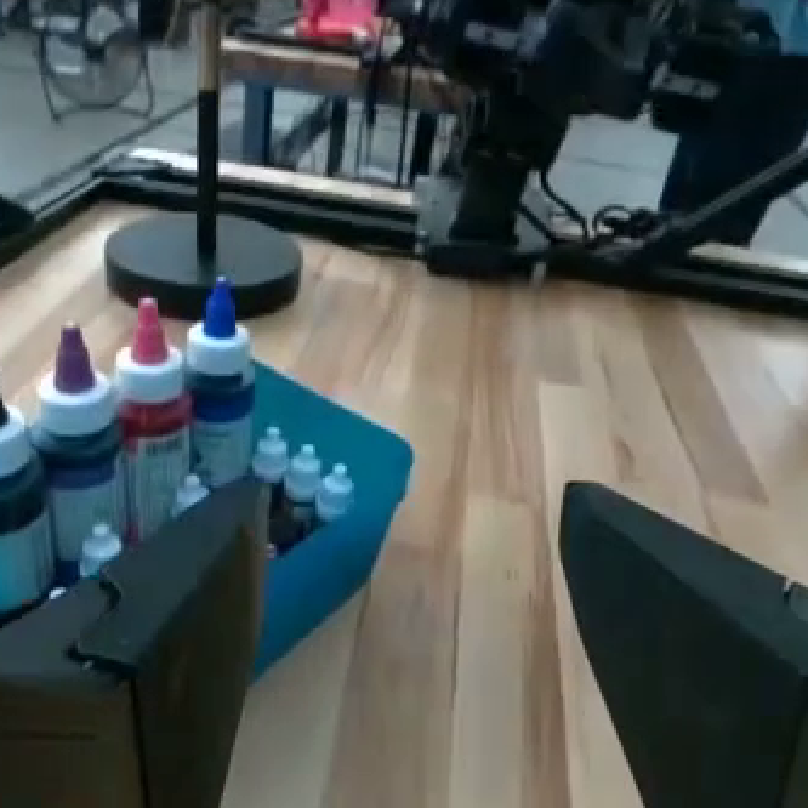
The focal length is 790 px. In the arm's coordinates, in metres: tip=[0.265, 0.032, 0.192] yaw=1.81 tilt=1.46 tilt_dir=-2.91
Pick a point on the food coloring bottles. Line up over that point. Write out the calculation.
Food coloring bottles: at (132, 435)
Where the gripper would land: below the image
Offset right in the image ≈ -0.094 m
Offset up in the image ≈ 0.191 m
Image right, in the arm's axes = (cos(yaw), sin(yaw)) = (cos(1.81), sin(1.81)) = (-0.237, 0.972)
Image up, in the arm's axes = (-sin(yaw), cos(yaw)) = (-0.972, -0.237)
Move = offset right × image right + offset up × image up = -0.094 × (-0.237, 0.972) + 0.191 × (-0.972, -0.237) = (-0.163, -0.137) m
Goal = tip + move = (0.265, 0.032) + (-0.163, -0.137) = (0.102, -0.105) m
Length of the move = √((-0.163)² + (-0.137)²) = 0.213 m
Lined up to begin with (within 0.02 m)? 0.213 ≥ 0.02, so no
